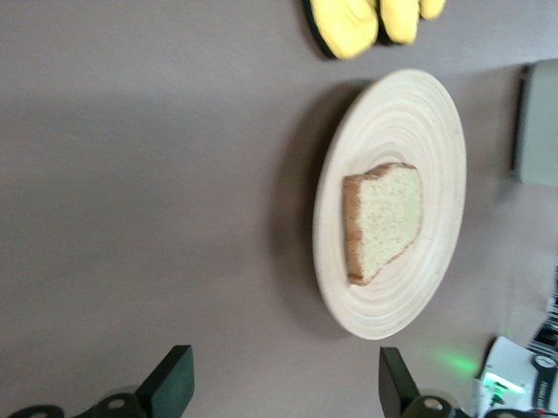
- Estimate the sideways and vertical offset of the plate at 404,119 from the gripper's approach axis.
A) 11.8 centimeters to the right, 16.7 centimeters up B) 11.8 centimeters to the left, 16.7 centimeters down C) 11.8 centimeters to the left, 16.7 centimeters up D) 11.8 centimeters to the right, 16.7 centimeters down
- A
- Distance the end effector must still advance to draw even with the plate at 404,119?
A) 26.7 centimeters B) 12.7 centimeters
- A
